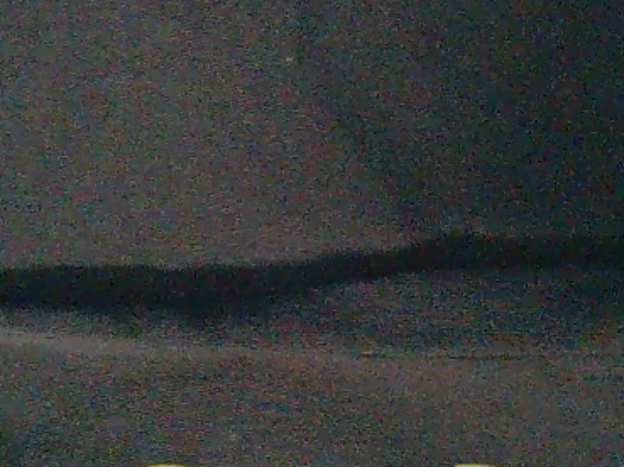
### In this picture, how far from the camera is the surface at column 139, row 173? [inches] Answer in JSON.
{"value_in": 7.2}

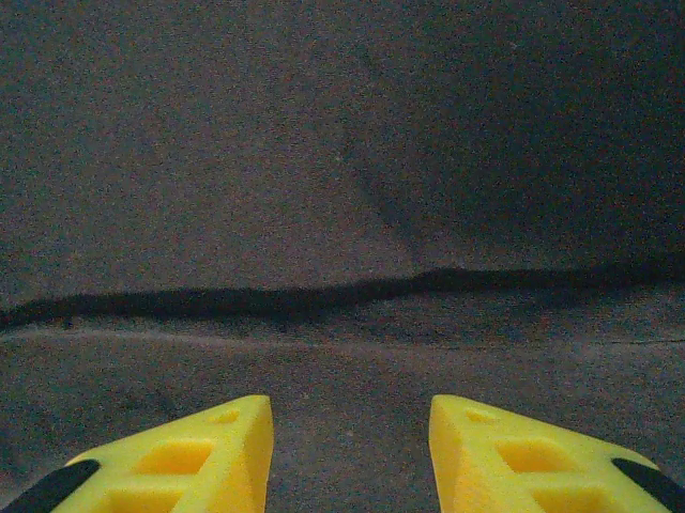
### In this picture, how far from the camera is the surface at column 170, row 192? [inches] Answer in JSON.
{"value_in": 7.6}

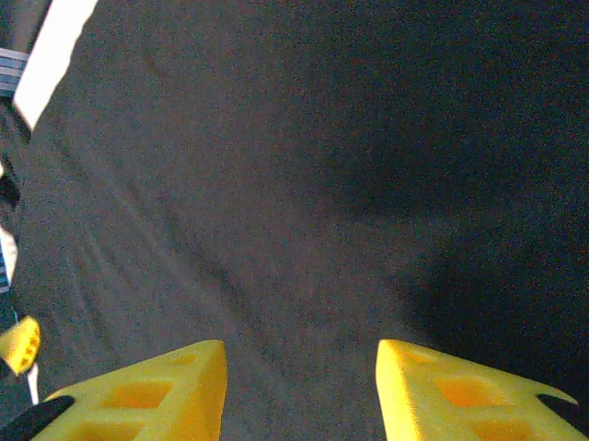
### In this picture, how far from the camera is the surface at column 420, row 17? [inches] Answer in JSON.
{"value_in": 3.7}

